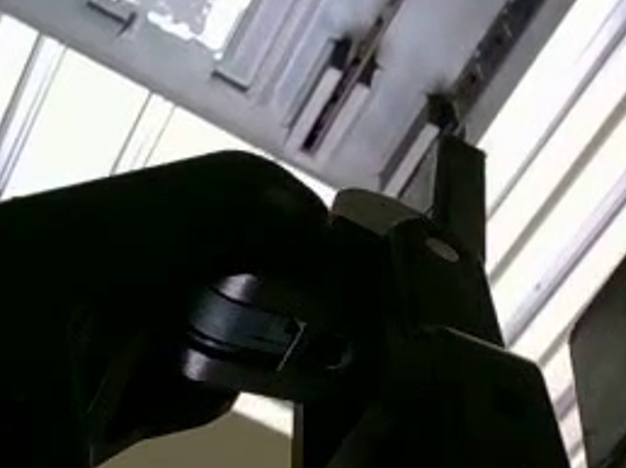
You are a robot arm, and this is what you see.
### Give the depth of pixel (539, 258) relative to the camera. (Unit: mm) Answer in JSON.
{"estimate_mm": 361}

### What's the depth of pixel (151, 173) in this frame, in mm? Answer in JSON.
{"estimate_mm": 109}

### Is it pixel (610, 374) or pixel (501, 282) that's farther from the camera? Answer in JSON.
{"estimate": "pixel (501, 282)"}

